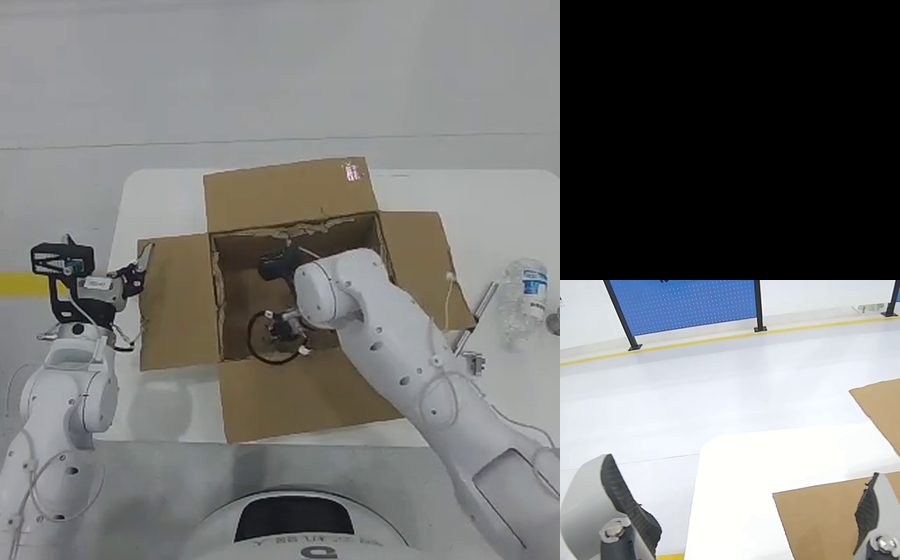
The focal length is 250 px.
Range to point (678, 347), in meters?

2.76

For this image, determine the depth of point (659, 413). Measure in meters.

1.80

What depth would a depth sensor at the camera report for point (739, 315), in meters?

2.78

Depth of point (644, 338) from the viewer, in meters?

2.92

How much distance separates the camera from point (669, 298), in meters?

2.70

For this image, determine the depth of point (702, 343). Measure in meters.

2.77

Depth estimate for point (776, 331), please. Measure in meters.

2.77

